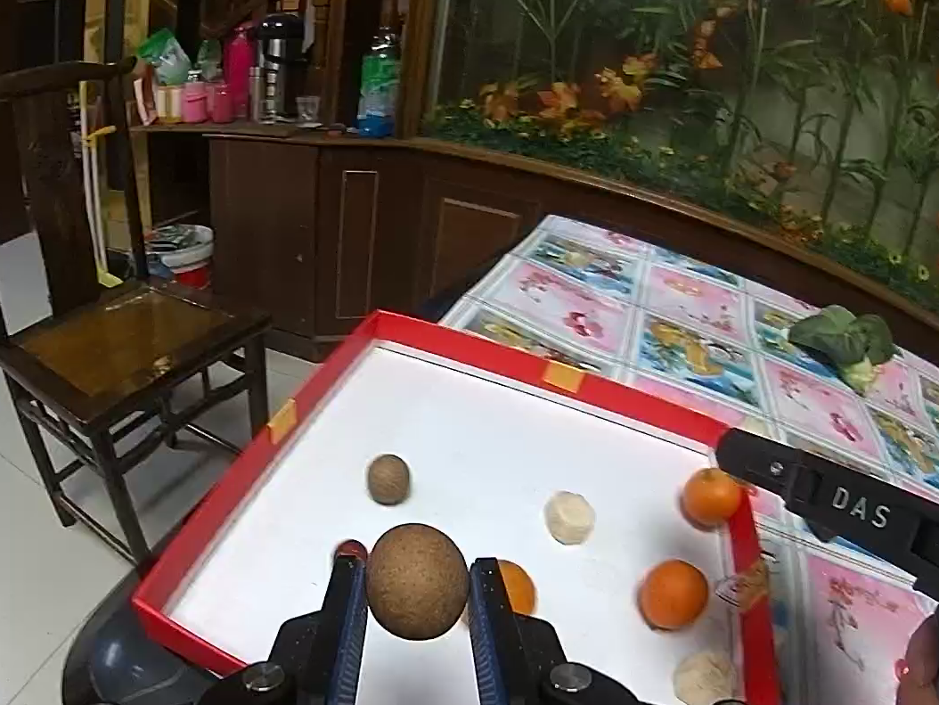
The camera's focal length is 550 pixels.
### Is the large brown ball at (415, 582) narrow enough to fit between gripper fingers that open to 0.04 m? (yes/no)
Yes

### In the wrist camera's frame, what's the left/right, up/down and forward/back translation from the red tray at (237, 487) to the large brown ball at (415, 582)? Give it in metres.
Right by 0.082 m, then down by 0.005 m, then back by 0.132 m

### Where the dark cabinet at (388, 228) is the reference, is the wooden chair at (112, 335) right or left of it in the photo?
Left

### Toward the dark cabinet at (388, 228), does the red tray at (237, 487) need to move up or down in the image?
Up

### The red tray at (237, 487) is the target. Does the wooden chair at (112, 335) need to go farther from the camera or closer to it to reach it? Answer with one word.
Closer

